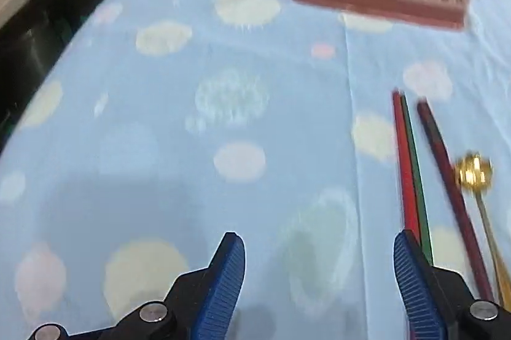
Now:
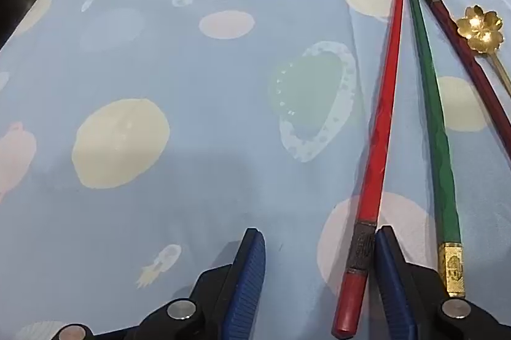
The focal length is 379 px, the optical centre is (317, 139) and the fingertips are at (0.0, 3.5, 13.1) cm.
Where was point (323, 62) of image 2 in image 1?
[330, 217]
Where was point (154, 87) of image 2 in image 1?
[174, 234]
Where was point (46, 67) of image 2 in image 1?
[65, 182]
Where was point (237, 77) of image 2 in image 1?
[251, 227]
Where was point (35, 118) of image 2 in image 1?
[61, 241]
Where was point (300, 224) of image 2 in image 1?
out of view
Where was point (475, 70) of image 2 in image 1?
[463, 220]
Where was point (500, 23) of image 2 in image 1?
[493, 168]
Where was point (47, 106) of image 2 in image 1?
[72, 231]
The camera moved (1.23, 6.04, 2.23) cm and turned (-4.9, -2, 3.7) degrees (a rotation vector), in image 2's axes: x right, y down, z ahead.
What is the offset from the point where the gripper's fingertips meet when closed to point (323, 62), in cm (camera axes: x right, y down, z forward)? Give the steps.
Same point in image 1: (330, 217)
Lens distortion: small
Corrected for the turn = (330, 217) rotated by (4.9, 2, -3.7) degrees = (347, 182)
Parallax in y = 182 - 62 = 120 px
Pixels from centre = 182 - 139 = 43 px
Depth = (focal length * move down - pixels from centre * move ahead) / parallax = (379 * 6.04 - 43 * 2.23) / 120 = (2289.16 - 95.89) / 120 = 2193.27 / 120 = 18.3 cm
Right of the camera = (x - centre x) * depth / focal length = (323 - 317) * 18.3 / 379 = 0.3 cm
Down from the camera = (y - centre y) * depth / focal length = (62 - 139) * 18.3 / 379 = -3.7 cm
Offset = (right, down, depth) - fingertips = (0.3, -3.7, 18.3) - (0.0, 3.5, 13.1) = (0.3, -7.2, 5.2) cm
Would the fingertips close on that exact spot? no
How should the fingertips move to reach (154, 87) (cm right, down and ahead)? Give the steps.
Same point in image 1: (174, 234)
Lens distortion: too large to triangulate
Depth: about 16.7 cm
Right of the camera: about -7.7 cm
Down from the camera: about -2.5 cm
Offset = (right, down, depth) - fingertips = (-7.7, -2.5, 16.7) - (0.0, 3.5, 13.1) = (-7.7, -6.0, 3.6) cm
Would the fingertips close on that exact spot? no
